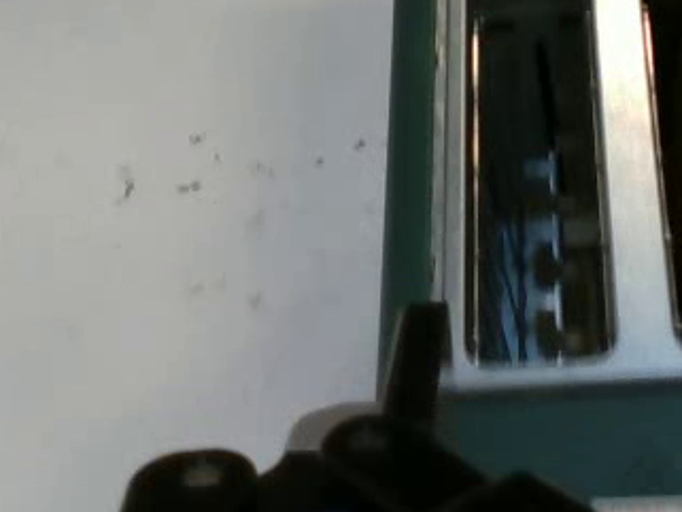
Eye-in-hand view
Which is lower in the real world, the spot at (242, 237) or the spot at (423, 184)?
the spot at (242, 237)
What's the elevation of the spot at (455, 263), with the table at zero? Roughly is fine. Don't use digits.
sixteen centimetres
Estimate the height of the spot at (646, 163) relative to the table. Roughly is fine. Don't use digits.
sixteen centimetres
